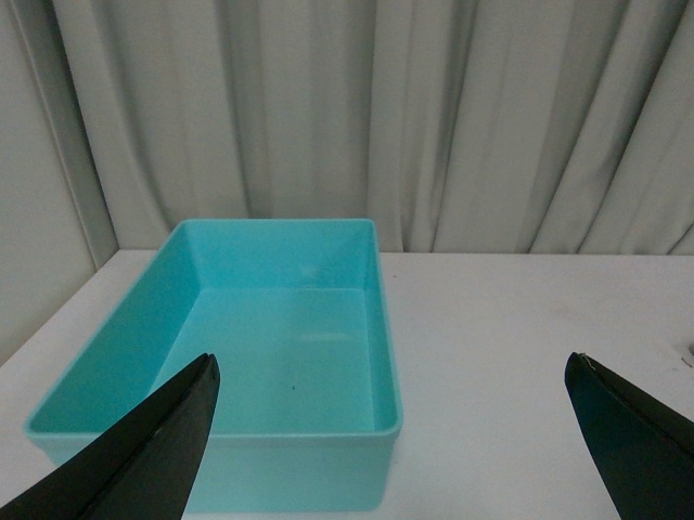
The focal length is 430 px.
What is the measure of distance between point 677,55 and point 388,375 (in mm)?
479

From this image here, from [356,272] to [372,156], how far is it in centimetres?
14.6

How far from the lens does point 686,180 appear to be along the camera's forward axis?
1.762 feet

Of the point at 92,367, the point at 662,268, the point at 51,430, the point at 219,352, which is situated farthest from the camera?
the point at 662,268

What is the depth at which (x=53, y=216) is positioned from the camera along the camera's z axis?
52.1 cm

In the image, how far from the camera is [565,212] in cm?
58.1

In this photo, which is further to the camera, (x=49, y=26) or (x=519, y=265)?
(x=519, y=265)

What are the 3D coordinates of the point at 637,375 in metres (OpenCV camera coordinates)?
(0.303, 0.114, 0.447)

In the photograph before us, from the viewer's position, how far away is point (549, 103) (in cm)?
49.2

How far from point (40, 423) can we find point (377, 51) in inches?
17.63

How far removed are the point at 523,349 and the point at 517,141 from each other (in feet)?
0.805

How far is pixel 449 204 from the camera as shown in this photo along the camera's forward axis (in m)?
0.573

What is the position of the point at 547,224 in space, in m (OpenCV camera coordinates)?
(0.274, -0.057, 0.589)

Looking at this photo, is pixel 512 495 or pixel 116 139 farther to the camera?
pixel 116 139

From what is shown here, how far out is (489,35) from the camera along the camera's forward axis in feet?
1.516

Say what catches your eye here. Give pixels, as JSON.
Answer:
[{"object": "bin", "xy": [218, 445]}]

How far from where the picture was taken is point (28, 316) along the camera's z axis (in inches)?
19.29

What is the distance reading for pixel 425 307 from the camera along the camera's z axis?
551 millimetres
